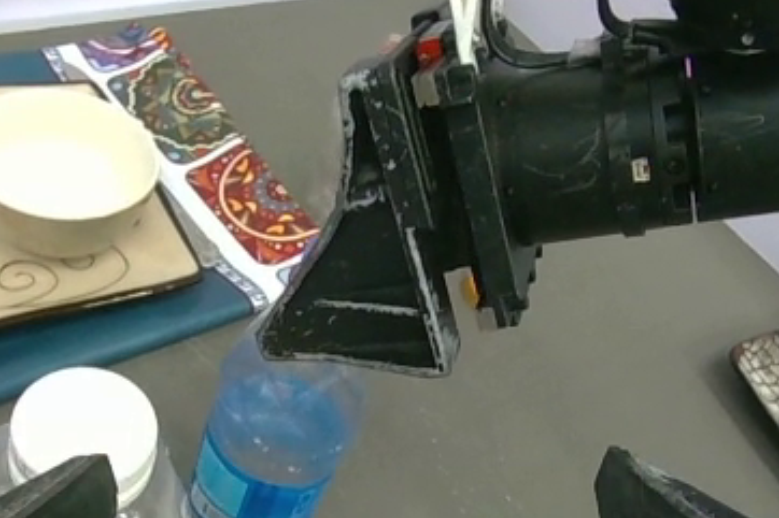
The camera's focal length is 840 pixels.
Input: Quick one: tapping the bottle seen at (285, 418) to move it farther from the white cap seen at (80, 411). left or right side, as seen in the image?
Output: left
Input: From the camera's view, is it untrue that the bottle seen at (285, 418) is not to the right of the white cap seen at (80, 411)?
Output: yes
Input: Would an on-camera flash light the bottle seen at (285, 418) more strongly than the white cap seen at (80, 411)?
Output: no
